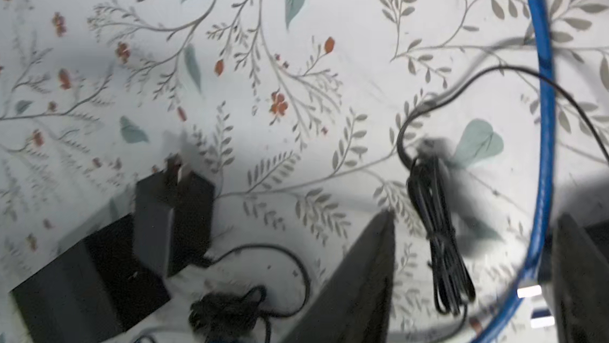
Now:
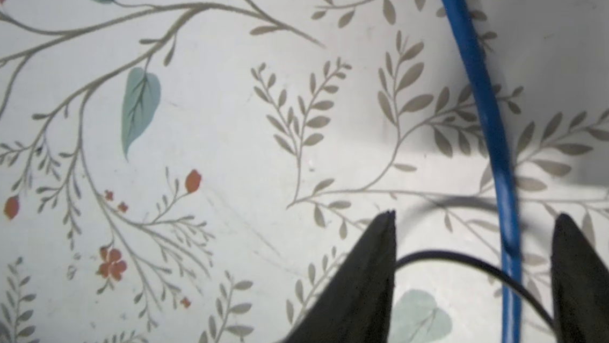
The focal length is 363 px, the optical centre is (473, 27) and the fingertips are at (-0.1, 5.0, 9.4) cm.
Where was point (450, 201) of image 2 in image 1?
[502, 52]
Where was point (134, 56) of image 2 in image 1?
out of view
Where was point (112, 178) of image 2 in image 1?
[279, 45]
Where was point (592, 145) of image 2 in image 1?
[608, 4]
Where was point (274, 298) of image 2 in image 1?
[381, 126]
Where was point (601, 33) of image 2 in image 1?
out of view
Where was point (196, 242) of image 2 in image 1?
[331, 88]
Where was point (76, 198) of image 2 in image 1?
[257, 60]
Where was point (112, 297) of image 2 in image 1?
[278, 127]
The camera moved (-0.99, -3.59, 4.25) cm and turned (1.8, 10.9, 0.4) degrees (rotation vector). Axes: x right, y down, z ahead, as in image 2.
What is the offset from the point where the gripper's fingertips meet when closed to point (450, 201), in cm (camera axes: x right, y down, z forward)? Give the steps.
In image 1: (502, 52)
Lens distortion: small
Without the rotation = (502, 52) rotated by (-1.8, -10.9, -0.4) degrees = (433, 64)
Parallax in y = 64 - 201 = -137 px
Pixels from centre = 64 - 27 = 37 px
Depth = (focal length * move down - pixels from centre * move ahead) / parallax = (363 * (-3.59) - 37 * 4.25) / (-137) = (-1303.17 - 157.25) / (-137) = -1460.42 / (-137) = 10.7 cm
Right of the camera ≈ -0.7 cm
Down from the camera ≈ 4.8 cm
Offset = (right, down, depth) - fingertips = (-0.7, 4.8, 10.7) - (-0.1, 5.0, 9.4) = (-0.6, -0.2, 1.3) cm
Would the fingertips close on that exact spot? maybe
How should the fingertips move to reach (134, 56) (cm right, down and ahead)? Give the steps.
In image 1: out of view, so can't triangulate
Depth by eye ≈ 12.6 cm
Right of the camera = (x - centre x) * depth / focal length = (134 - 473) * 12.6 / 363 = -11.8 cm
Down from the camera = (y - centre y) * depth / focal length = (56 - 27) * 12.6 / 363 = 1.0 cm
Offset = (right, down, depth) - fingertips = (-11.8, 1.0, 12.6) - (-0.1, 5.0, 9.4) = (-11.7, -4.0, 3.2) cm
Would the fingertips close on that exact spot? no
